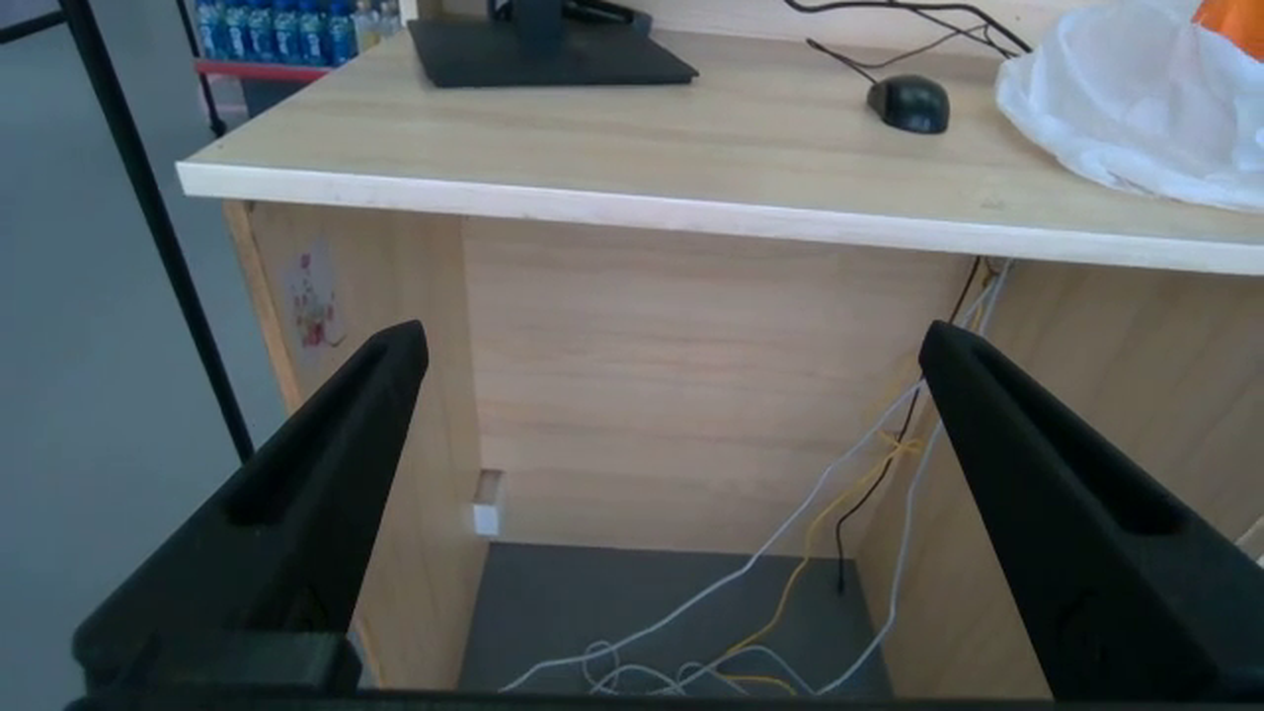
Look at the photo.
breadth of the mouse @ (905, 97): 2.4 inches
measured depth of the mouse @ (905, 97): 19.7 inches
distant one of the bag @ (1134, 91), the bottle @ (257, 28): the bottle
